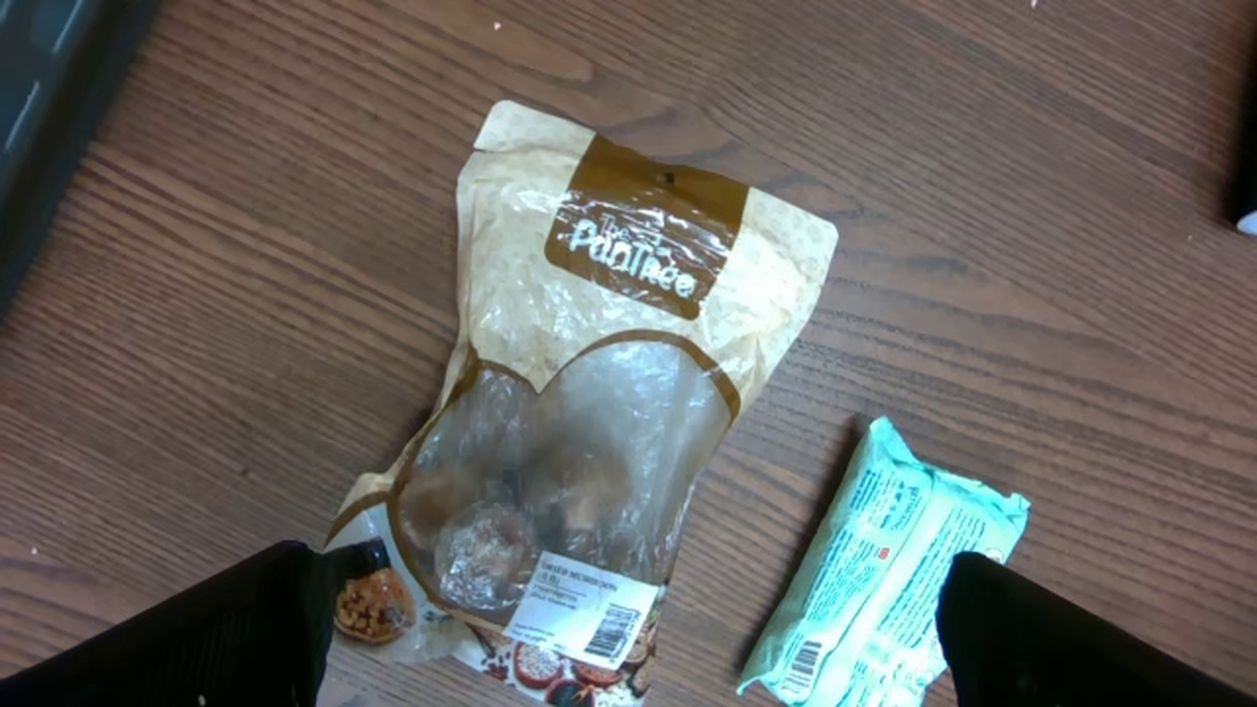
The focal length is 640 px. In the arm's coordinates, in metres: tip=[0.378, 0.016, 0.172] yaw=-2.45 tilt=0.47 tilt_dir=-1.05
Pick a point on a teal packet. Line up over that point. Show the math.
Teal packet: pixel (849, 651)
Where the gripper would land: (593, 447)
Offset right in the image: about 0.106 m
Offset up in the image: about -0.085 m
Image right, in the arm's axes = (cos(yaw), sin(yaw)) = (cos(-2.45), sin(-2.45)) = (-0.770, -0.638)
Image up, in the arm's axes = (-sin(yaw), cos(yaw)) = (0.638, -0.770)
Move = offset right * image right + offset up * image up = 0.106 * (-0.770, -0.638) + (-0.085) * (0.638, -0.770) = (-0.136, -0.002) m
New position = tip + move = (0.378, 0.016) + (-0.136, -0.002) = (0.242, 0.014) m
Distance to move = sqrt((-0.136)^2 + (-0.002)^2) = 0.136 m
Lined up before the move (within 0.02 m)? 0.136 >= 0.02, so no
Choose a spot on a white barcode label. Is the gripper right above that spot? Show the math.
White barcode label: pixel (582, 609)
Where the gripper would land: (593, 447)
Offset right in the image: about -0.004 m
Offset up in the image: about -0.059 m
Image right, in the arm's axes = (cos(yaw), sin(yaw)) = (cos(-2.45), sin(-2.45)) = (-0.770, -0.638)
Image up, in the arm's axes = (-sin(yaw), cos(yaw)) = (0.638, -0.770)
Move = offset right * image right + offset up * image up = -0.004 * (-0.770, -0.638) + (-0.059) * (0.638, -0.770) = (-0.035, 0.048) m
New position = tip + move = (0.378, 0.016) + (-0.035, 0.048) = (0.343, 0.064) m
Distance to move = sqrt((-0.035)^2 + 0.048^2) = 0.059 m
Lined up (within 0.02 m)? 0.059 >= 0.02, so no
